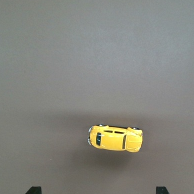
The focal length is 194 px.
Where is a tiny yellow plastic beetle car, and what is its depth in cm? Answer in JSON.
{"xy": [115, 137], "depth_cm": 37.0}
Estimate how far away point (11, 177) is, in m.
0.427
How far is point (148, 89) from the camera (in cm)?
38.4
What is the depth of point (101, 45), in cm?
37.2
